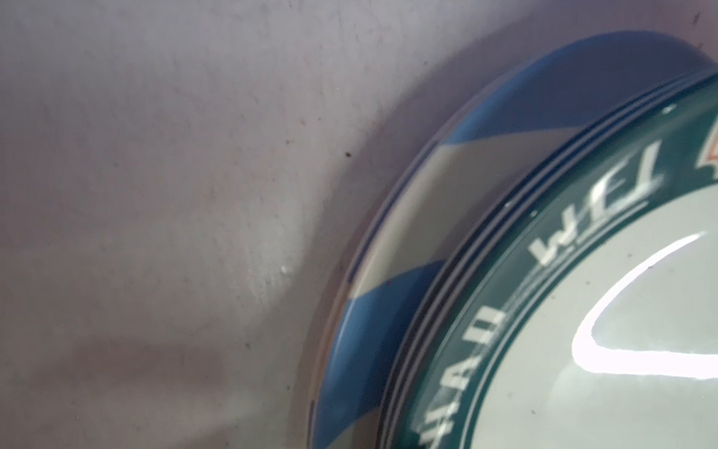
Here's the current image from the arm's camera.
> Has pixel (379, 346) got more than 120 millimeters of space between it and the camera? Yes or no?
No.
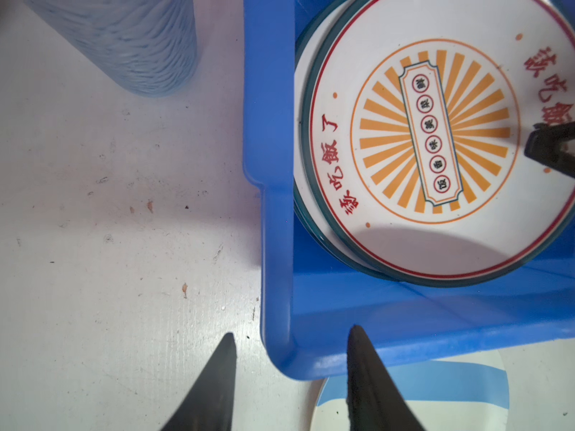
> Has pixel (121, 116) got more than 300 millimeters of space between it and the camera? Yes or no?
No.
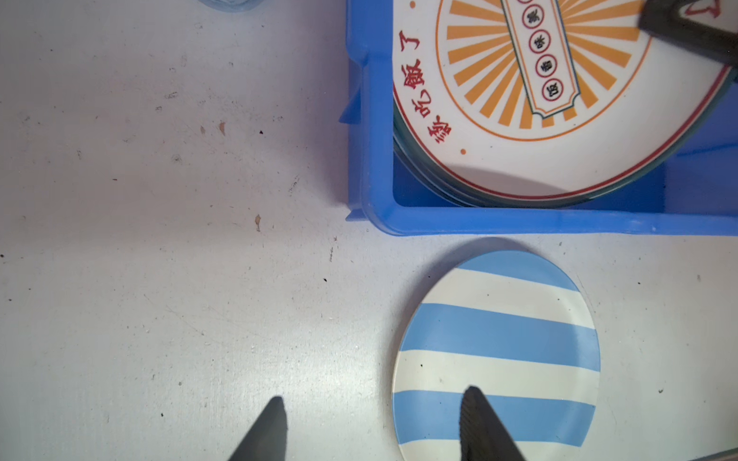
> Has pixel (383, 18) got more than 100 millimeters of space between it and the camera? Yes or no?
Yes.
